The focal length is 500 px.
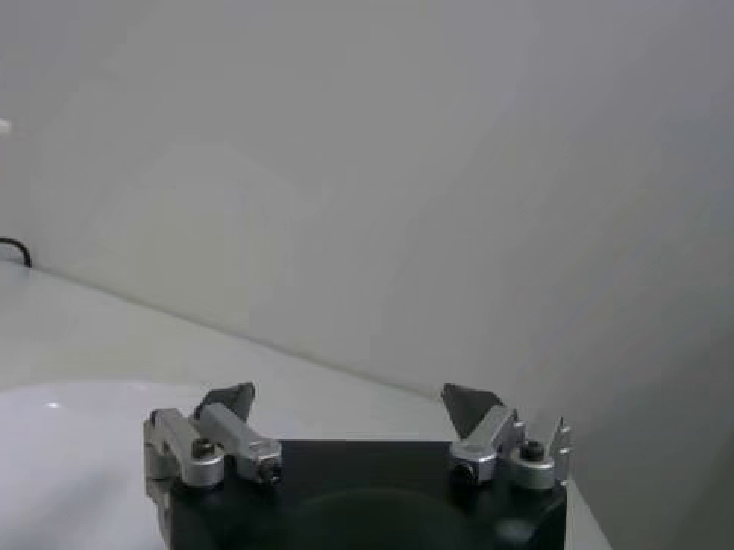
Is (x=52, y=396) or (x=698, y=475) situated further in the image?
(x=698, y=475)

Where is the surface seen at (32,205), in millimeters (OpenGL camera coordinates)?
(-395, 82, -552)

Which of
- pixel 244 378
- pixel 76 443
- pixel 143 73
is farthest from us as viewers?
pixel 143 73

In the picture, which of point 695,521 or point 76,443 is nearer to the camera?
point 76,443

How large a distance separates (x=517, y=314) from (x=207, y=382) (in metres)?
0.320

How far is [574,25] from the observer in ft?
1.557

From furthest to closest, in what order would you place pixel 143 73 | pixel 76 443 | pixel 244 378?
pixel 143 73, pixel 244 378, pixel 76 443

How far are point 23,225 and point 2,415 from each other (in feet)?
1.205

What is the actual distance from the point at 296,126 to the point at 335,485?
434 millimetres

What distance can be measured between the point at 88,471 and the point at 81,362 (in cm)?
14.7

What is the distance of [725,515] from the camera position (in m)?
0.557

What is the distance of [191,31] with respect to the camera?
507 mm

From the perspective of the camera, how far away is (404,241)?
526 millimetres

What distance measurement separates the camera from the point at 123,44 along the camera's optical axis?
0.514 meters

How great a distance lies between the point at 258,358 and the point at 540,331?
0.298 metres

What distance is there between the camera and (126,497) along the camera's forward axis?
27.5 centimetres

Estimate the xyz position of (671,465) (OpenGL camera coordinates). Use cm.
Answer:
(32.1, -20.3, -55.0)

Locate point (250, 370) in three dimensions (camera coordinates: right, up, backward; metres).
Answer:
(-0.117, -0.095, -0.488)

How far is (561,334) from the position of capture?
1.743 feet

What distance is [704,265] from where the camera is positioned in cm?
50.7

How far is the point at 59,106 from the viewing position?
529mm

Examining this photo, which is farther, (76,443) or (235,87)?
(235,87)

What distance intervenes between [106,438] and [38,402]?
48mm
